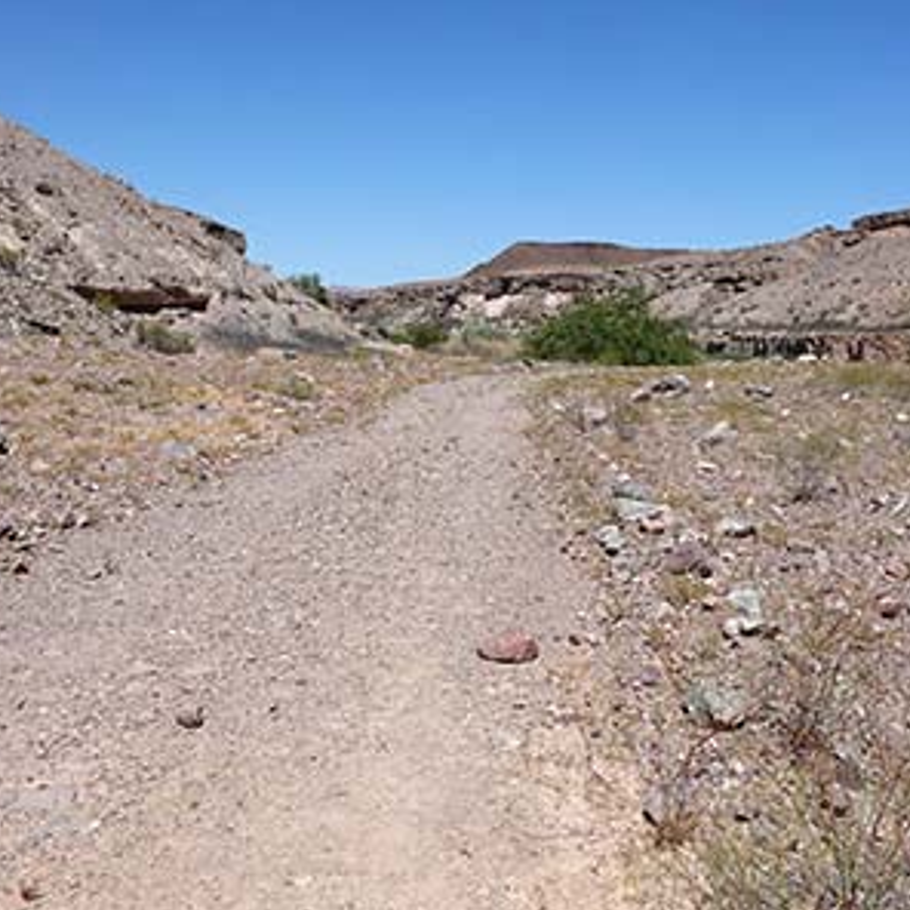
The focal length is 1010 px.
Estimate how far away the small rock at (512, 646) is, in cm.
624.2
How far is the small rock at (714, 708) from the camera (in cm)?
546.1
